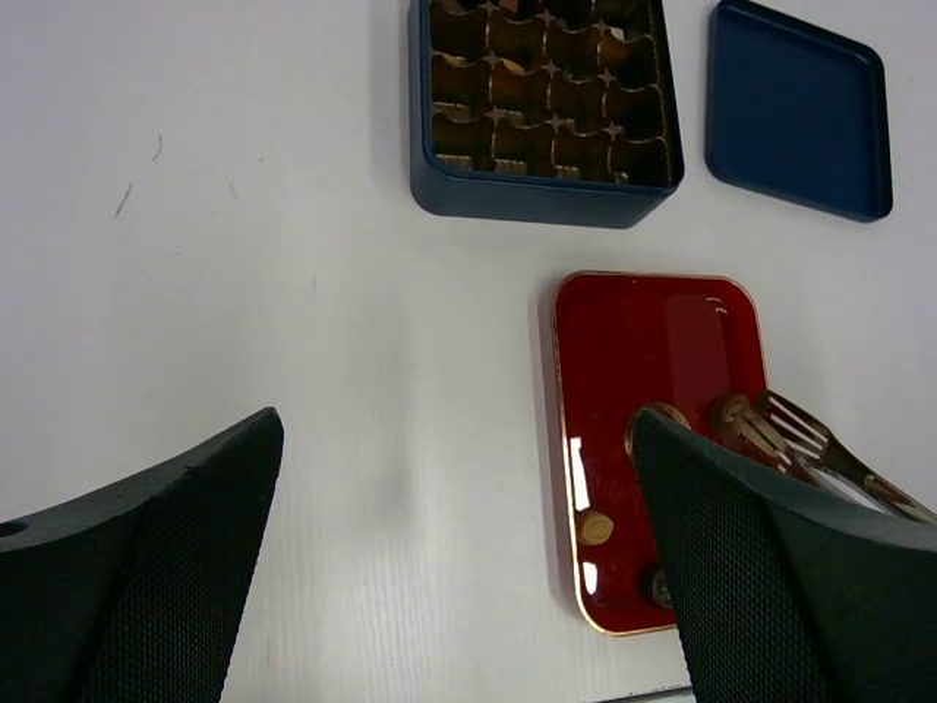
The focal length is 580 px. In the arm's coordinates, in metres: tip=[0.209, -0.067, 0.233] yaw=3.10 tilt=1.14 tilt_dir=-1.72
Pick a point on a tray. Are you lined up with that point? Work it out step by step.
Tray: pixel (639, 340)
Spot straight below the gripper: (377, 468)
Offset right in the image: about 0.185 m
Offset up in the image: about 0.094 m
Image right, in the arm's axes = (cos(yaw), sin(yaw)) = (cos(3.10), sin(3.10)) = (-0.999, 0.042)
Image up, in the arm's axes = (-sin(yaw), cos(yaw)) = (-0.042, -0.999)
Move = offset right * image right + offset up * image up = 0.185 * (-0.999, 0.042) + 0.094 * (-0.042, -0.999) = (-0.189, -0.086) m
New position = tip + move = (0.209, -0.067) + (-0.189, -0.086) = (0.020, -0.153) m
Length of the move = sqrt((-0.189)^2 + (-0.086)^2) = 0.208 m
Lined up (within 0.02 m)? 0.208 >= 0.02, so no
